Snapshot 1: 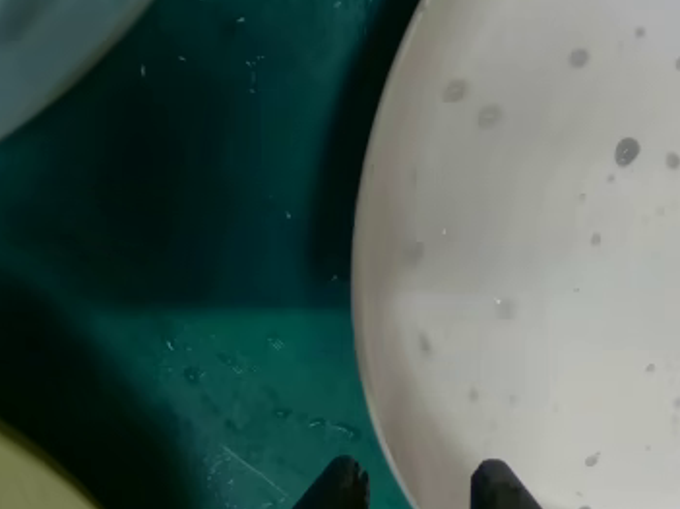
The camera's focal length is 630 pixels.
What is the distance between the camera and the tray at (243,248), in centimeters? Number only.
11.9
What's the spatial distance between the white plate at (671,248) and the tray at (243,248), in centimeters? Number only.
9.1
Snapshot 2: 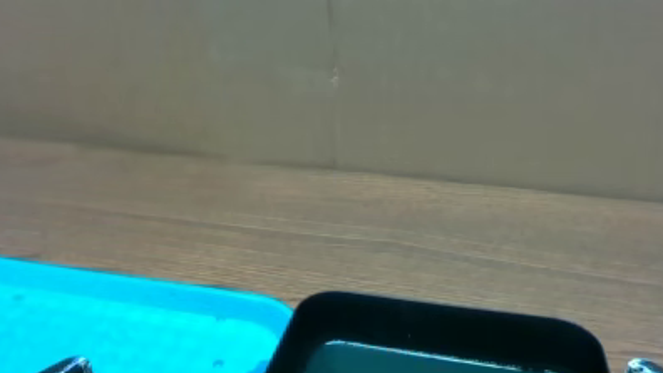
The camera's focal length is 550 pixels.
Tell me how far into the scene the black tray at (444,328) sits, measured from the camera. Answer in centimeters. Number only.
34.7
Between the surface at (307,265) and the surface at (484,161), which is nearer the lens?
surface at (307,265)
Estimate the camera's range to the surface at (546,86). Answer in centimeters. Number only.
55.0
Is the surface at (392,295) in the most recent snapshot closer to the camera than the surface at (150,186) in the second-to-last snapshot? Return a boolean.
False
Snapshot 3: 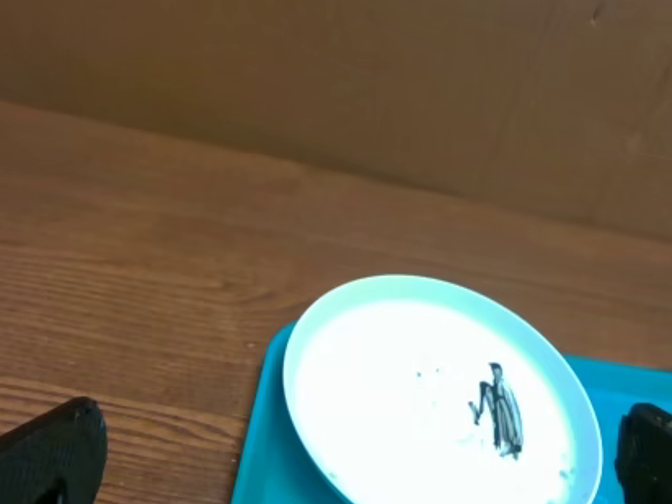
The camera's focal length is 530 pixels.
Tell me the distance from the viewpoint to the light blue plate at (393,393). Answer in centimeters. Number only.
31.8
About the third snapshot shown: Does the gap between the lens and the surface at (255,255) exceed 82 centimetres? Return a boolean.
False
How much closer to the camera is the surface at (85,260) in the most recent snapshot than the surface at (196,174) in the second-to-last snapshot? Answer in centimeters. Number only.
26.4
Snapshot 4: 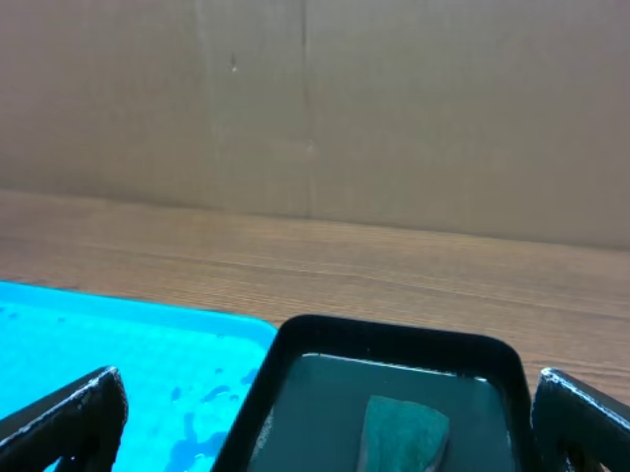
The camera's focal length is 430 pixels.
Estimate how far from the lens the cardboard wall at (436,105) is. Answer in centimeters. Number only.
53.9
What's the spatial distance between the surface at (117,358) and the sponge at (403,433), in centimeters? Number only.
25.1
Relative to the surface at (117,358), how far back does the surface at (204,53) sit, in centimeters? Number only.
21.6
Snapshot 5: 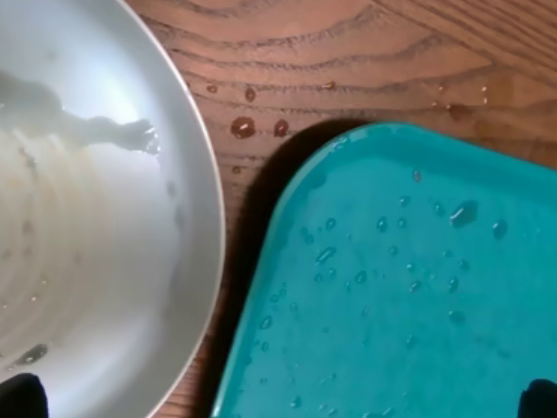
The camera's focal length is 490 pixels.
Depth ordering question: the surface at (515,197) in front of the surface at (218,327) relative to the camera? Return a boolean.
False
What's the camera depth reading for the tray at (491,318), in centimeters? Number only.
24.6
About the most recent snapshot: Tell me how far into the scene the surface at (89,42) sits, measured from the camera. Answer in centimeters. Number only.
14.5
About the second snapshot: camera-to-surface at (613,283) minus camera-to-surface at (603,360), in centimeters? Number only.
12.7
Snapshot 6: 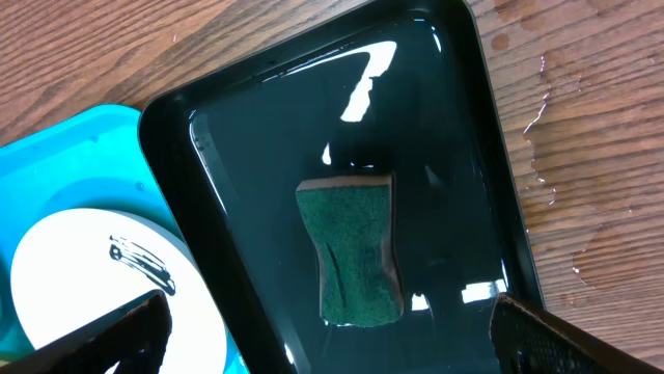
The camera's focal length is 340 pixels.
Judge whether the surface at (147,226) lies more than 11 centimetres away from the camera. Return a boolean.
True
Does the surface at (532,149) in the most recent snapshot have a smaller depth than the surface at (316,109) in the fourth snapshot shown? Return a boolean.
True
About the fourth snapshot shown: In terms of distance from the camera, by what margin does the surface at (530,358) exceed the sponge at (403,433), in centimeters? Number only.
10.2
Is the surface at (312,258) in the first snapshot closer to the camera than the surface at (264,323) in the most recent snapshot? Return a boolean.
True
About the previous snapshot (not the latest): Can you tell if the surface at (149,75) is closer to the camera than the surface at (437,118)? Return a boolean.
True
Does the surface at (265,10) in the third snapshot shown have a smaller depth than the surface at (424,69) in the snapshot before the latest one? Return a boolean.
False
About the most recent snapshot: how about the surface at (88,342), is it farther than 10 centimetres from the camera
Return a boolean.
False
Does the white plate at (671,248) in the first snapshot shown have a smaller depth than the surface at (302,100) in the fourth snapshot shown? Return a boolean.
True
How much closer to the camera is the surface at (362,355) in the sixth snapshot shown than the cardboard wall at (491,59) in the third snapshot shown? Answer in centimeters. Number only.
28.4
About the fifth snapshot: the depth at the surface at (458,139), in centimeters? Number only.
21.5
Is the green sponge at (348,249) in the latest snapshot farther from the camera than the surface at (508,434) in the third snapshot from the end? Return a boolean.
False
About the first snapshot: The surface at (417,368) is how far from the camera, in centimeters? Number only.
12.7
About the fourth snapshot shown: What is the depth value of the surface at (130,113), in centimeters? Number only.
66.4
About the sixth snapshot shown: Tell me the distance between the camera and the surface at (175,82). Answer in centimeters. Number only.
22.2
